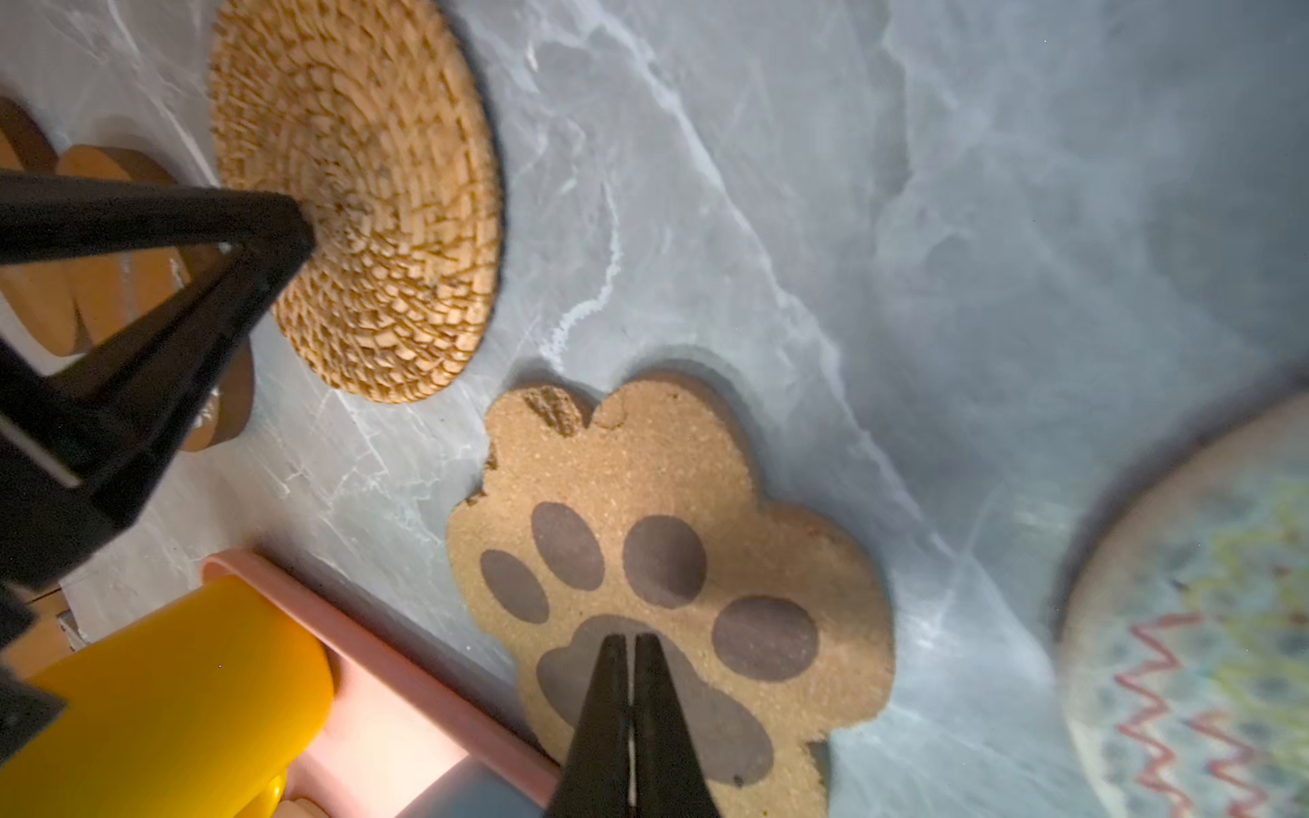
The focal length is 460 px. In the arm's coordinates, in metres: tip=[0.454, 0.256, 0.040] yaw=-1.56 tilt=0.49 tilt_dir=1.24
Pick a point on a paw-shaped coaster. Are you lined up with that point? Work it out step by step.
Paw-shaped coaster: pixel (658, 566)
Going straight down, the gripper lands at: (664, 604)
Error right in the picture ≈ -0.001 m
Error up in the picture ≈ 0.010 m
Picture right, in the arm's axes = (cos(yaw), sin(yaw)) = (cos(-1.56), sin(-1.56)) = (0.011, -1.000)
Picture up, in the arm's axes = (-sin(yaw), cos(yaw)) = (1.000, 0.011)
Move = error right × picture right + error up × picture up = -0.001 × (0.011, -1.000) + 0.010 × (1.000, 0.011) = (0.010, 0.001) m
New position = tip + move = (0.454, 0.256) + (0.010, 0.001) = (0.464, 0.257) m
Distance to move = √(0.010² + 0.001²) = 0.010 m
Lined up (within 0.02 m)? 0.010 < 0.02, so yes
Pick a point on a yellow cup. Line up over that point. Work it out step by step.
Yellow cup: pixel (178, 694)
Going straight down, the gripper lands at: (664, 604)
Error right in the picture ≈ -0.164 m
Error up in the picture ≈ -0.065 m
Picture right, in the arm's axes = (cos(yaw), sin(yaw)) = (cos(-1.56), sin(-1.56)) = (0.011, -1.000)
Picture up, in the arm's axes = (-sin(yaw), cos(yaw)) = (1.000, 0.011)
Move = error right × picture right + error up × picture up = -0.164 × (0.011, -1.000) + (-0.065) × (1.000, 0.011) = (-0.067, 0.163) m
New position = tip + move = (0.454, 0.256) + (-0.067, 0.163) = (0.387, 0.419) m
Distance to move = √((-0.067)² + 0.163²) = 0.176 m
Lined up before the move (within 0.02 m)? 0.176 ≥ 0.02, so no
